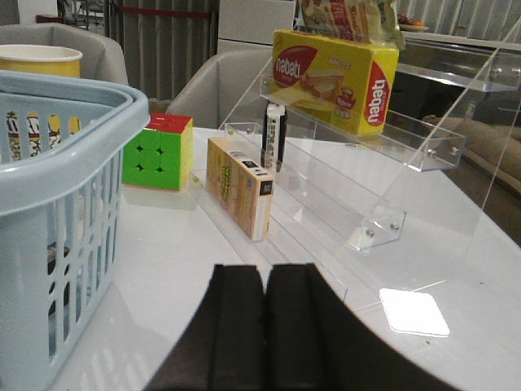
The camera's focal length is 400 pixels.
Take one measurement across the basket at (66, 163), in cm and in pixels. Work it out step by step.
Physical size ≈ 22.7 cm
Edge pixels: (74, 77), (74, 345)
Apparent size = 345 - 77 = 268 px
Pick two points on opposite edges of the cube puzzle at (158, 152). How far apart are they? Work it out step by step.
Physical size ≈ 11.9 cm
Edge pixels: (155, 188), (163, 113)
Apparent size = √((163 - 155)² + (188 - 113)²) = 75 px
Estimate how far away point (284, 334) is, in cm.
8.4
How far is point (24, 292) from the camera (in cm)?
22.7
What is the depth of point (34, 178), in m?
0.187
